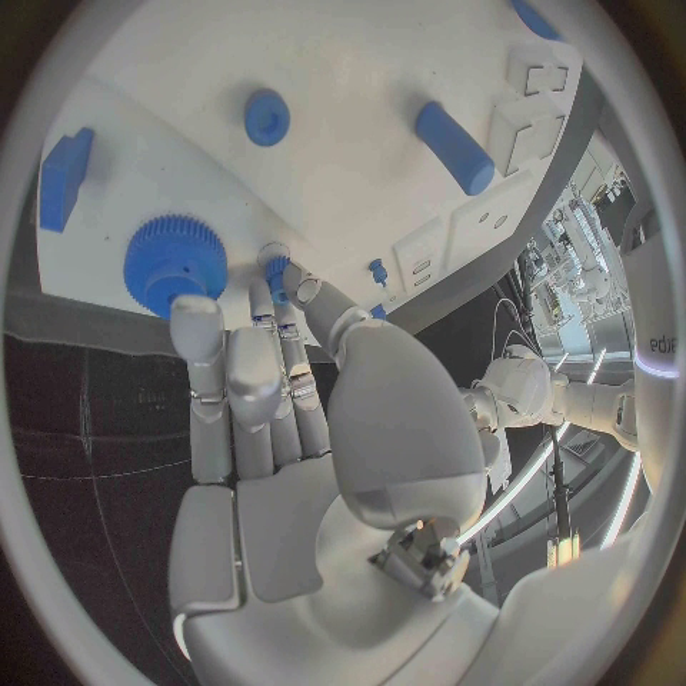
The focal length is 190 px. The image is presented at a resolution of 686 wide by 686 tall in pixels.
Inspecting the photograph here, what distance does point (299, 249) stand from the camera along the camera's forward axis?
127 mm

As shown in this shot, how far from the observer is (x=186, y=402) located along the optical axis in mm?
514

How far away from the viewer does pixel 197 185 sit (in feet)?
0.199

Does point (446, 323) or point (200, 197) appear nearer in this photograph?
point (200, 197)

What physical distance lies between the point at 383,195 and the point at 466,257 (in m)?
0.221

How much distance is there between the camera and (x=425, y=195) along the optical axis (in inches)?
4.78

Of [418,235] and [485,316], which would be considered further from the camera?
[485,316]

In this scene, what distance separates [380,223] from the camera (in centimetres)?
13.5

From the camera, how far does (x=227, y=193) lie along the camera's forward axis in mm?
72

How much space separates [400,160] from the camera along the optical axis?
0.265ft

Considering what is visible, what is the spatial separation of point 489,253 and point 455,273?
7.8 cm

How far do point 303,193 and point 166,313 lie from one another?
93mm

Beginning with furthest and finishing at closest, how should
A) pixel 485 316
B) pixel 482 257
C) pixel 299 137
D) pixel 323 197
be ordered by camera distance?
pixel 485 316 → pixel 482 257 → pixel 323 197 → pixel 299 137

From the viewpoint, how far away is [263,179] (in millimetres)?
67

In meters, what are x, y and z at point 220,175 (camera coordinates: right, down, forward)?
(-0.051, -0.059, 0.063)

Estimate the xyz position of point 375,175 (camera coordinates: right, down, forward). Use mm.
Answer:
(20, -71, 86)

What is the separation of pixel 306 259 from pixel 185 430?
655mm
